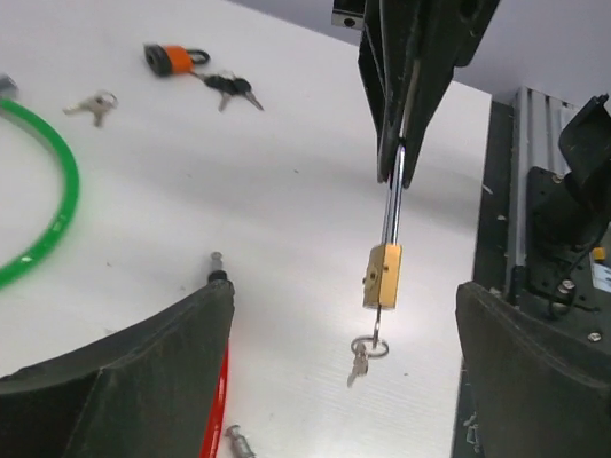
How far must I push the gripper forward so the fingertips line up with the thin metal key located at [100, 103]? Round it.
About 0.33 m.
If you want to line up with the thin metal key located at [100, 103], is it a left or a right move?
Left.
